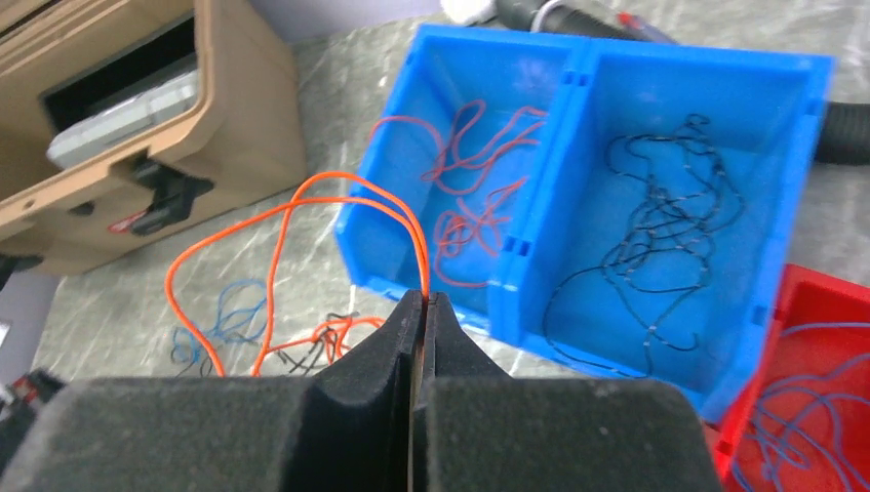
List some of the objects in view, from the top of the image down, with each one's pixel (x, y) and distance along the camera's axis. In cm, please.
1. blue plastic bin: [445, 69], 42.6 cm
2. tan plastic case: [242, 135], 42.4 cm
3. black cord: [663, 221], 38.2 cm
4. red plastic bin: [806, 295], 28.6 cm
5. blue plastic bin: [697, 323], 35.3 cm
6. blue cord: [226, 329], 52.2 cm
7. blue cord: [775, 450], 31.4 cm

